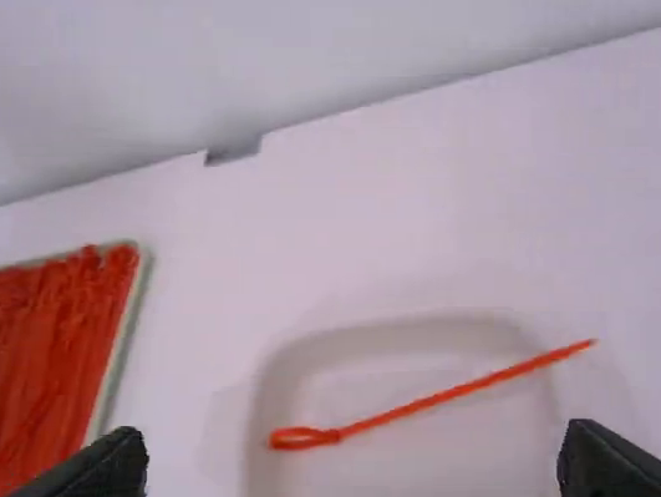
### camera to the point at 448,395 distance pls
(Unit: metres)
It's roughly 0.299 m from the lens.

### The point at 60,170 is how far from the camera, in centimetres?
Its depth is about 61.4 cm.

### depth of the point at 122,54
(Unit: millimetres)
494 mm from the camera.

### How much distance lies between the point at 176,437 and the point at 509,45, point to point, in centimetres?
~45.2 cm

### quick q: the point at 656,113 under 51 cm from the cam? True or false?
True.

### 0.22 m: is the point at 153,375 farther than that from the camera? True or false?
True.

